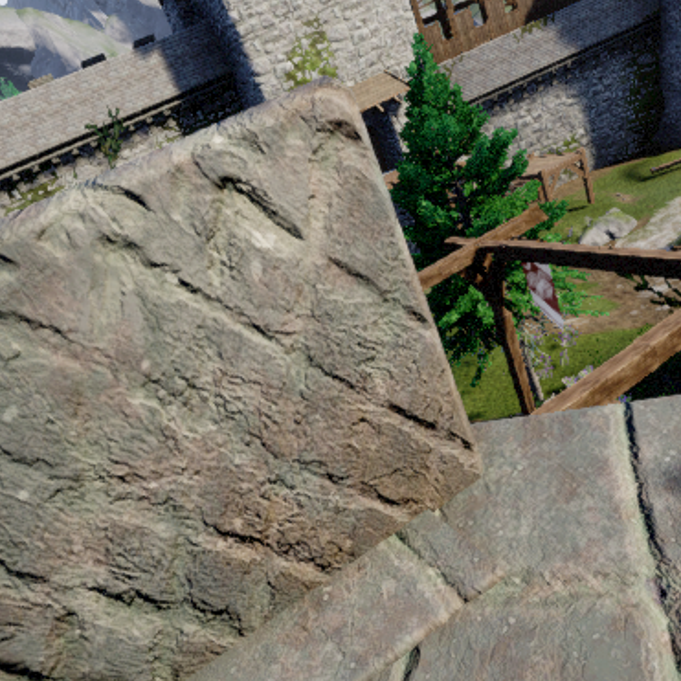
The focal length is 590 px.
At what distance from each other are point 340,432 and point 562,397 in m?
6.27

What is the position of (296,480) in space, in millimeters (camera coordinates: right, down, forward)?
(-98, 304, 1266)

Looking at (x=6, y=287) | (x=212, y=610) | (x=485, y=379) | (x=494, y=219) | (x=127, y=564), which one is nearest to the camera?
(x=6, y=287)

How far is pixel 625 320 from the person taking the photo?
2227 centimetres

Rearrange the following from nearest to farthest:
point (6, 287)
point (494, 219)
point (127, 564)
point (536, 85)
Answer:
point (6, 287) < point (127, 564) < point (494, 219) < point (536, 85)

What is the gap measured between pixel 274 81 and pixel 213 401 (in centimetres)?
3123

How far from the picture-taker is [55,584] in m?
1.08

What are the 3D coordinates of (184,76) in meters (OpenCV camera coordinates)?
(-7.97, -13.37, 29.84)

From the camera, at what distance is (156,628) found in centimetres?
119

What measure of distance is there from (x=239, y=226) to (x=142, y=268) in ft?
0.64

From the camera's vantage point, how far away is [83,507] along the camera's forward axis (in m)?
1.08

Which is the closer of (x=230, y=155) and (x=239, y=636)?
(x=230, y=155)

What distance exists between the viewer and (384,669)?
1.12 m

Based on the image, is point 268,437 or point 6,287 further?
point 268,437

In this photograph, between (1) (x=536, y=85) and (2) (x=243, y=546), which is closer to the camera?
(2) (x=243, y=546)

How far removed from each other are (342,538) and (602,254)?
995 cm

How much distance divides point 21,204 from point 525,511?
32.0 meters

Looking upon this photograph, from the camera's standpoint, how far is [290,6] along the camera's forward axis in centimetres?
2904

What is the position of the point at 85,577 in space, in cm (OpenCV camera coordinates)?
(-49, 46, 110)

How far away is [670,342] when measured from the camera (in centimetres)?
739

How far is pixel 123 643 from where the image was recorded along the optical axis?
1.17 meters

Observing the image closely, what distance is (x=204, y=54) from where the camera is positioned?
3005 cm

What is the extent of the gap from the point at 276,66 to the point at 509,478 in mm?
31302
